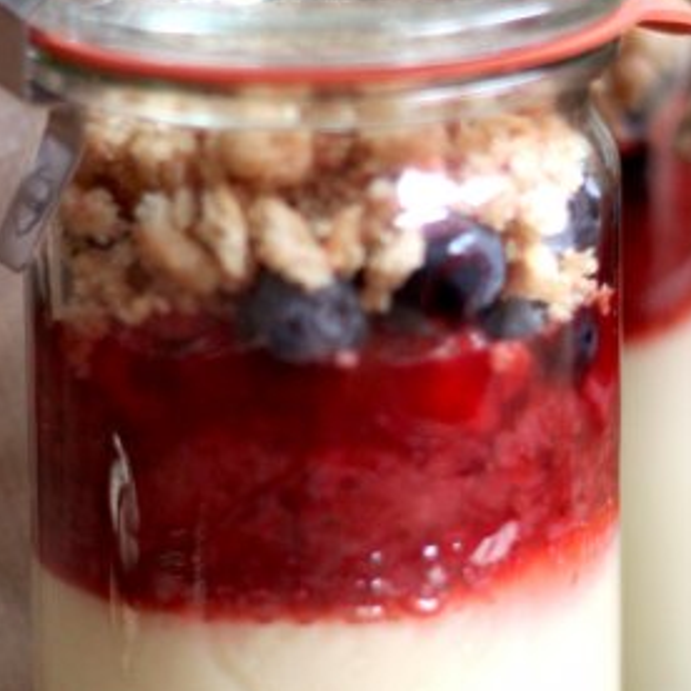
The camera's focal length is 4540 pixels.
Of the two, the dessert in a jar located at column 644, row 93 and the metal clip clamp located at column 38, row 189, the one nearest the camera is the metal clip clamp.
Seen from the camera, the blueberry located at column 301, row 319 lies at a depth of 19.3 inches.
Measured point to point, the dessert in a jar located at column 644, row 93 and the blueberry located at column 301, row 319 are 4.9 inches apart.
From the metal clip clamp located at column 38, row 189 to the surface at column 281, row 669 it is 2.4 inches.
